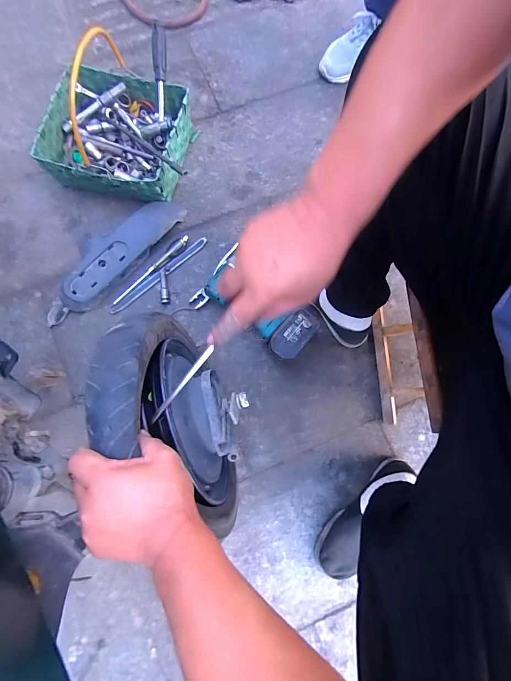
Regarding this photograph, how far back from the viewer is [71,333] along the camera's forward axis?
0.726m

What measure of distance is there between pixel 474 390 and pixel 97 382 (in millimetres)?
445

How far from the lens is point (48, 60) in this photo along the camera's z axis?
88.5 centimetres

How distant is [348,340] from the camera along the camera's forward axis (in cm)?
70.0

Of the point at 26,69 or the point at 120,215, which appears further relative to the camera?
the point at 26,69

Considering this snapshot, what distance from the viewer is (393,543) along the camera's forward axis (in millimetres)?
317

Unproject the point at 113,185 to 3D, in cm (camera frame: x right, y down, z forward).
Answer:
(-33.7, -37.0, 72.9)

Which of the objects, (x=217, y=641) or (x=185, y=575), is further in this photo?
(x=185, y=575)

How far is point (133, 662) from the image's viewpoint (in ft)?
1.980

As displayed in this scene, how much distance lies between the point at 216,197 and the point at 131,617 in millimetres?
963

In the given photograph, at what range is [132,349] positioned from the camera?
379 millimetres

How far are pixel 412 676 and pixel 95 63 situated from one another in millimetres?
1371

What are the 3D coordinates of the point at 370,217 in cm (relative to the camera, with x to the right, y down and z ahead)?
(9.8, -10.6, 26.2)

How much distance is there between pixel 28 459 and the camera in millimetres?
429

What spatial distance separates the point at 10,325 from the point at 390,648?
88.9cm

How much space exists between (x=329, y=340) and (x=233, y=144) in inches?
23.86

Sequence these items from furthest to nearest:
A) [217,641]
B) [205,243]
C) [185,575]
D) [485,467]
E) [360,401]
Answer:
[205,243], [360,401], [485,467], [185,575], [217,641]

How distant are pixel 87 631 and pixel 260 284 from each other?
796 mm

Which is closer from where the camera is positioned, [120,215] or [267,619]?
[267,619]

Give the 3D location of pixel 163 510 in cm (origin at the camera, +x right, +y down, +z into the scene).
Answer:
(-8.4, 15.4, 27.9)

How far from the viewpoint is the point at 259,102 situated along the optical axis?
0.887 meters

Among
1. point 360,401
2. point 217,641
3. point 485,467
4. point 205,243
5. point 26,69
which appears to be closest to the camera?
point 217,641

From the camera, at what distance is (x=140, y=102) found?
0.814 metres
